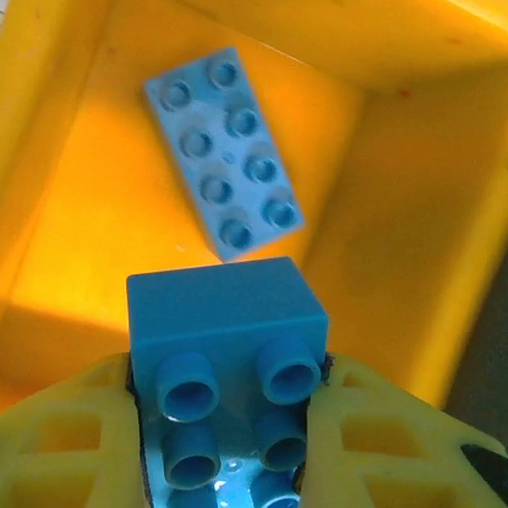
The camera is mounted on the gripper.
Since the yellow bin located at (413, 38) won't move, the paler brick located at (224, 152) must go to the right in the image to meet it.
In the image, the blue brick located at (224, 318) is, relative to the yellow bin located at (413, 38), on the left.
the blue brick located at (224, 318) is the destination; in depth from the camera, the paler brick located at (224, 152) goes closer
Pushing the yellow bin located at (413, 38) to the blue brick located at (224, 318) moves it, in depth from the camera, closer
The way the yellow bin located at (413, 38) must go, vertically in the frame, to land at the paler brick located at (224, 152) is down.
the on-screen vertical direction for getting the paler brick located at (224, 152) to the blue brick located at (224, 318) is down
